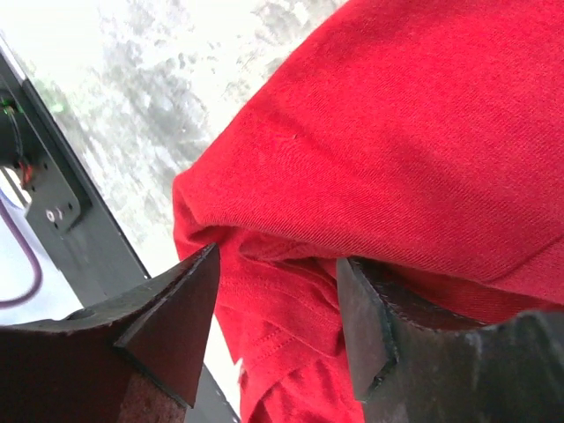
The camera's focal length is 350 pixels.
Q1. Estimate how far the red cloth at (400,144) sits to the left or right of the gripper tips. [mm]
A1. 37 millimeters to the right

